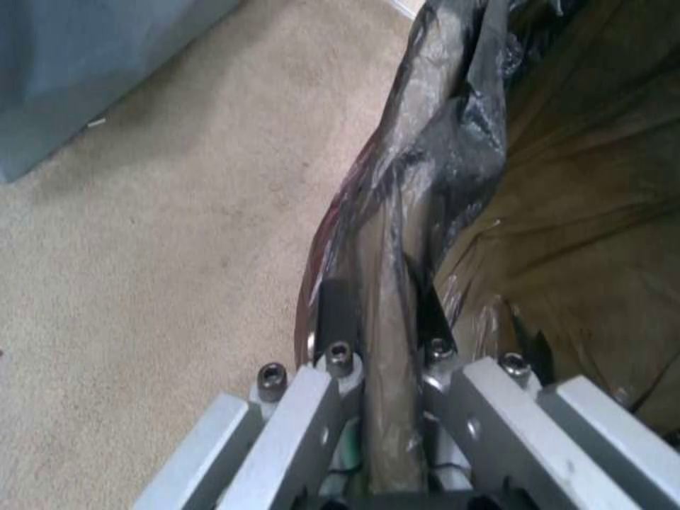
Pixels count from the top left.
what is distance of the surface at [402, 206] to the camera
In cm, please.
Approx. 11.3 cm.
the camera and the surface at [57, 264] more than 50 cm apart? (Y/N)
N.
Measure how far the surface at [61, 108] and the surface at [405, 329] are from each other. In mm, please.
Approx. 416 mm.
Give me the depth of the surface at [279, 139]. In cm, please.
Approx. 50.4 cm.
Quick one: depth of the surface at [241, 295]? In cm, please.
Approx. 38.8 cm.
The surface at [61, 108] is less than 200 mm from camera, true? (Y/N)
N.
